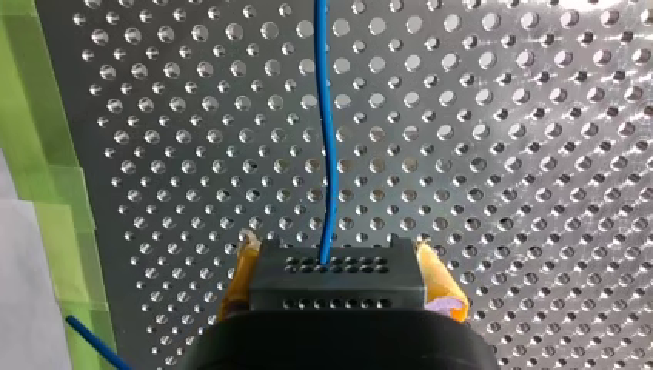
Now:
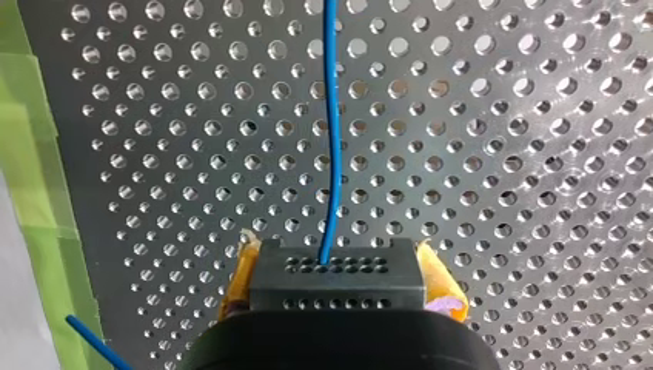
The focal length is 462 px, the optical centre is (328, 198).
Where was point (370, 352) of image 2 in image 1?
on the gripper
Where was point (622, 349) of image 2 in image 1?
out of view
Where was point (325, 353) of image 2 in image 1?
on the gripper
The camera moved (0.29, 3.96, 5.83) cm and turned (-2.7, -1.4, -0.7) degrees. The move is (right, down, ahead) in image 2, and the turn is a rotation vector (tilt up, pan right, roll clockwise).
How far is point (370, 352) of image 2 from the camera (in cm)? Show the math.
In image 1: it moves with the camera, so can't triangulate
Estimated depth ≈ 7.3 cm
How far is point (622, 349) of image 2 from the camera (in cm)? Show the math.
In image 1: out of view, so can't triangulate
Estimated depth ≈ 29.1 cm
